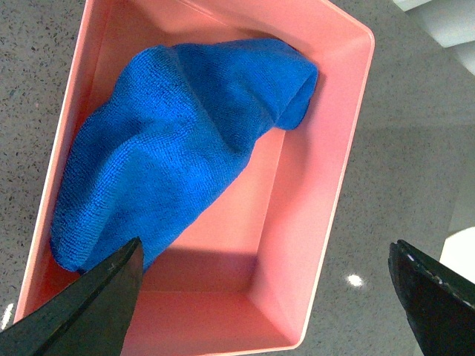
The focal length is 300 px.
<question>How far would my fingertips travel in a straight line to get to the bin at pixel (230, 291)?</question>
<answer>Straight-line range from the fingertips to the bin at pixel (230, 291): 27.8 cm.</answer>
<question>How far would my fingertips travel in a straight line to get to the towel at pixel (156, 155)?</question>
<answer>Straight-line range from the fingertips to the towel at pixel (156, 155): 14.2 cm.</answer>
